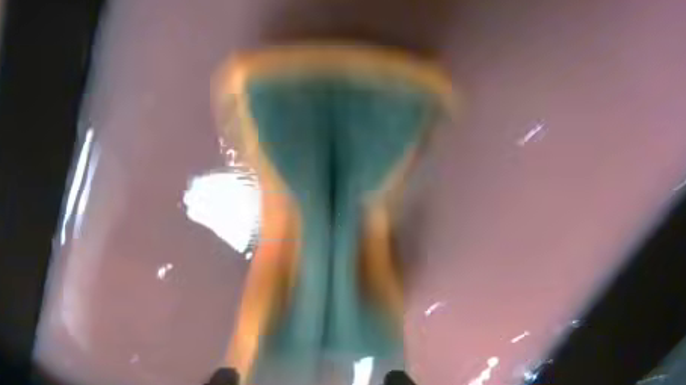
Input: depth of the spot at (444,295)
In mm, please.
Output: ~172 millimetres
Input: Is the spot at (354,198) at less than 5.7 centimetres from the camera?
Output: No
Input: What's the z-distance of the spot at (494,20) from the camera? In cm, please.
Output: ~13.9 centimetres
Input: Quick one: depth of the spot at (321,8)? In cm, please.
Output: ~13.9 centimetres
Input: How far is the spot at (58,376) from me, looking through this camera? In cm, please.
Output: ~19.5 centimetres
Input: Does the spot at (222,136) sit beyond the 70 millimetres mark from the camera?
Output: Yes
